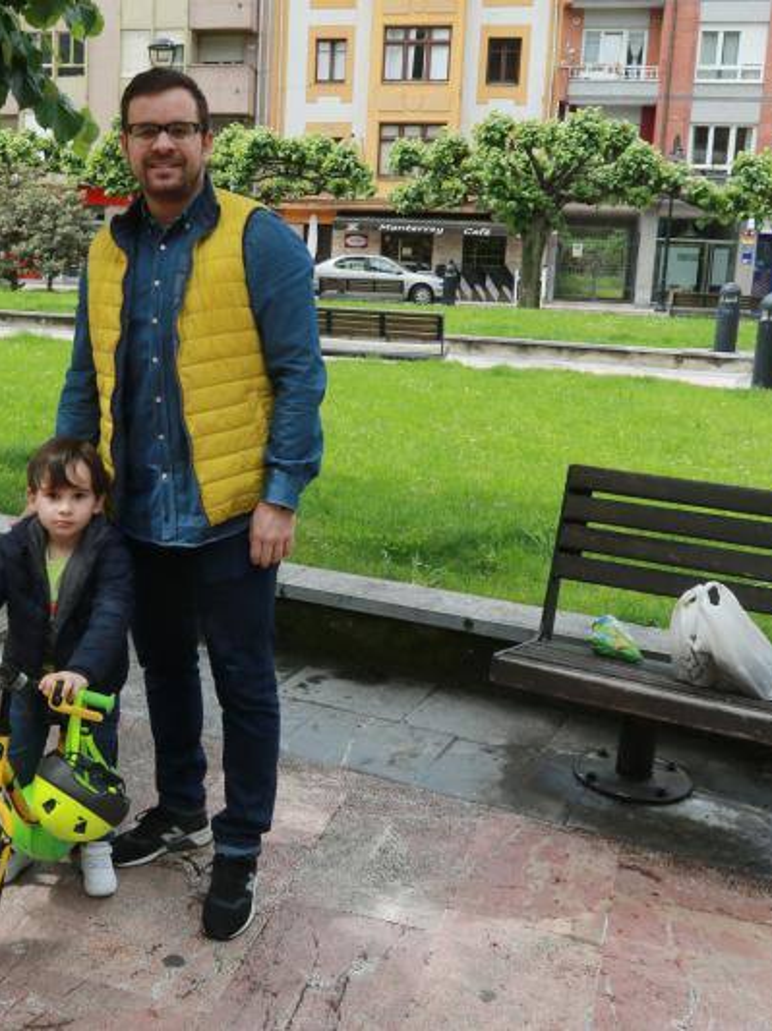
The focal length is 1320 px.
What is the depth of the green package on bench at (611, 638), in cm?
406.6
